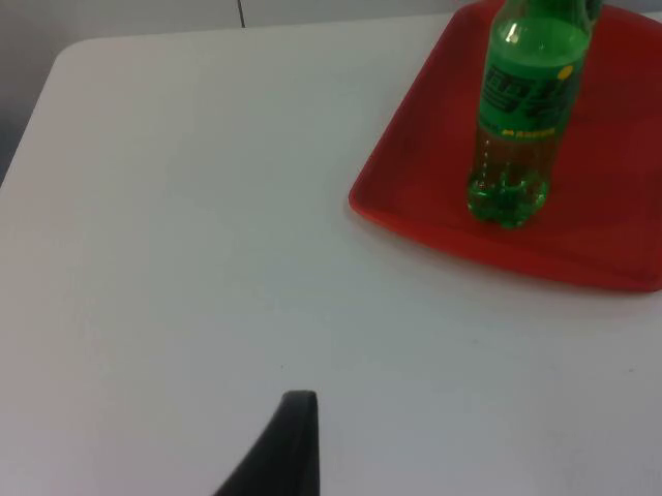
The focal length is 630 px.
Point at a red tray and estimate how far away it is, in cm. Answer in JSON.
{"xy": [594, 237], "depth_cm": 50.6}
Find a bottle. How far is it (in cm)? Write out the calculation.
Location: (539, 36)
Edge pixels: (480, 103), (569, 117)
Apparent size = sqrt((569 - 480)**2 + (117 - 103)**2) = 90 px
True size ~ 6.1 cm
Distance from the camera = focal length * true size / apparent size = 630 * 6.1 / 90 = 42.7 cm
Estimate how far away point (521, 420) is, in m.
0.414
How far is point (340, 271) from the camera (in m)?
0.500
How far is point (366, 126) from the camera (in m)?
0.612
